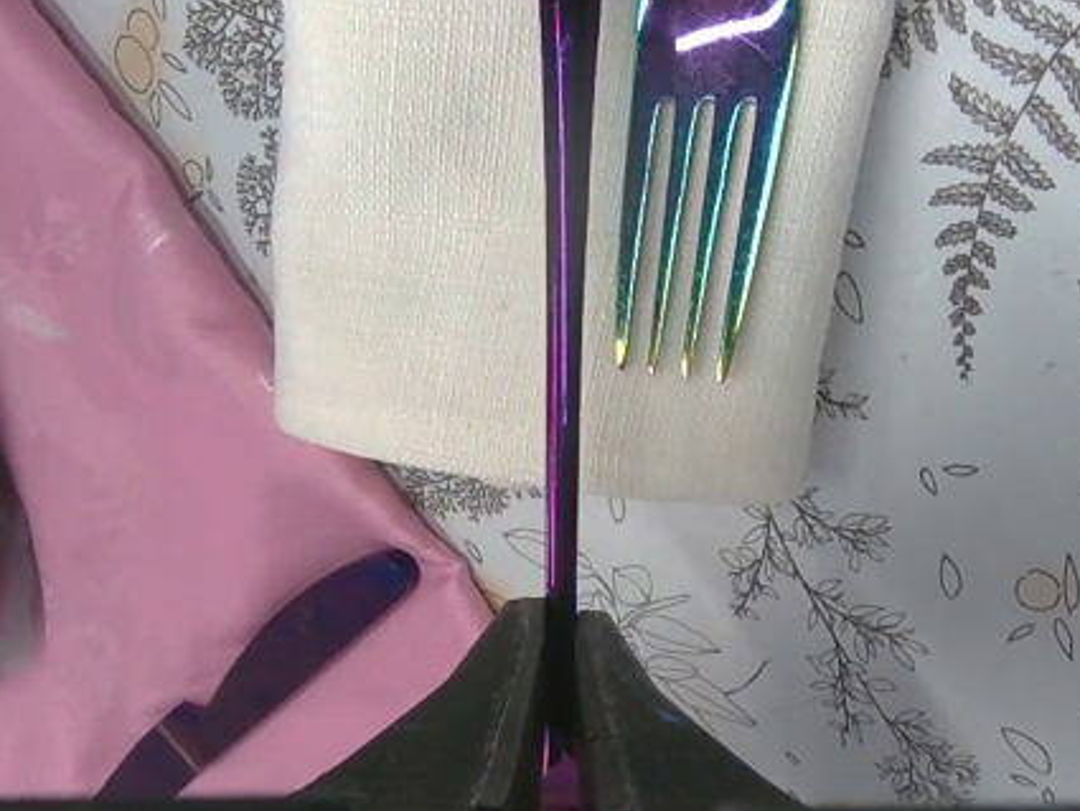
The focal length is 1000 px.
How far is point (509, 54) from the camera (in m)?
0.146
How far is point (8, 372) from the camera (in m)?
0.241
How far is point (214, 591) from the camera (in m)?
0.247
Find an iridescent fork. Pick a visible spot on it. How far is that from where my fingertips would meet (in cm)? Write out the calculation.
Where the fingertips would meet: pixel (560, 628), depth ≈ 14.9 cm
Iridescent fork: pixel (717, 21), depth ≈ 13.6 cm
Ahead = object depth − fingertip depth = 13.6 − 14.9 = -1.3 cm
Right of the fingertips ≈ 2.2 cm
Down from the fingertips ≈ -8.4 cm
Total distance = √(ahead² + right² + down²) = √((-1.3)² + 2.2² + (-8.4)²) = 8.8 cm
